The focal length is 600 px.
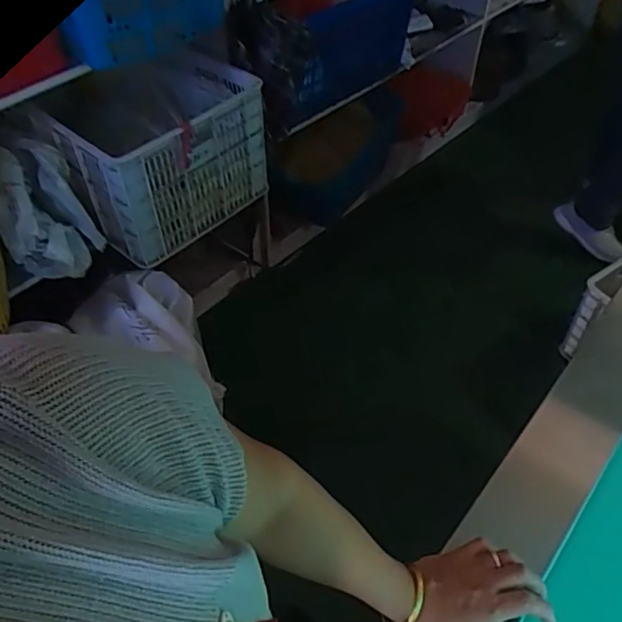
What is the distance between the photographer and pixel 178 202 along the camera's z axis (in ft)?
4.492

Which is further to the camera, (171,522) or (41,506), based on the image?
(171,522)

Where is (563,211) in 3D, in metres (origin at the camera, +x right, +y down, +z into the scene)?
(0.912, -0.361, 2.161)

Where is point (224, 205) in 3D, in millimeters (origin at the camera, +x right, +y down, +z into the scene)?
(-215, -265, 1494)

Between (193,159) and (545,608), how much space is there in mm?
1090

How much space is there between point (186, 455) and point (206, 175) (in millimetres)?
1217

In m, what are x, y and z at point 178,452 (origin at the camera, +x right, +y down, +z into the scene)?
(-0.058, 0.062, 0.260)

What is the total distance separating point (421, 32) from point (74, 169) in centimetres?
157.6

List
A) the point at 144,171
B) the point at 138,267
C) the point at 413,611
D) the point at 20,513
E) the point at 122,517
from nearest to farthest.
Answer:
the point at 20,513 → the point at 122,517 → the point at 413,611 → the point at 144,171 → the point at 138,267

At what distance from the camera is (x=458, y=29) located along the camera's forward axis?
253.9cm

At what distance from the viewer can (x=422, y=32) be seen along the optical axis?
2.325m

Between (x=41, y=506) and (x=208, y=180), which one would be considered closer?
(x=41, y=506)

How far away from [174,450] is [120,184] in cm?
107.7

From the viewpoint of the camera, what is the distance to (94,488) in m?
0.218

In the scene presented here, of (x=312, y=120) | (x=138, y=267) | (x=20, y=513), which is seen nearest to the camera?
(x=20, y=513)

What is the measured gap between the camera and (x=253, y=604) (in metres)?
0.286

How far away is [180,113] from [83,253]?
39.0 cm

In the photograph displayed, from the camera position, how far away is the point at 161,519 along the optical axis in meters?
0.239

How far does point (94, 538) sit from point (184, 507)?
3.9 centimetres

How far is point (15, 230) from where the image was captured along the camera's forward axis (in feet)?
4.167

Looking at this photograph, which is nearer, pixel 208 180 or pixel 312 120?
pixel 208 180

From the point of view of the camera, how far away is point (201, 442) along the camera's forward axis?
0.276 m

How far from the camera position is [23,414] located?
210 millimetres
